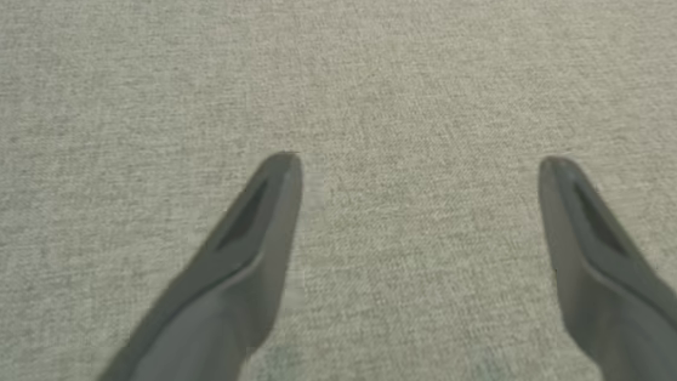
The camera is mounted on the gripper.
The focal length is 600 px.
> Give the depth of the spot at <347, 3> relative to the camera. Report lengths in cm. Tell me briefly.
Its depth is about 24.0 centimetres.
> which one is more distant the spot at <163, 336> or the spot at <477, 225>
Tell me briefly.
That would be the spot at <477, 225>.
> Could you figure out which of the spot at <409, 310> and the spot at <311, 75> is farther away? Tell me briefly.
The spot at <311, 75> is the farther one.
> Please tell me the depth of the spot at <34, 294> as seen from the camera. Report lengths in cm. Tell me briefly.
I'd say 14.7 centimetres.
> Give the depth of the spot at <210, 0> relative to the camera. Report lengths in cm. Tell me briefly.
Looks like 23.7 centimetres.
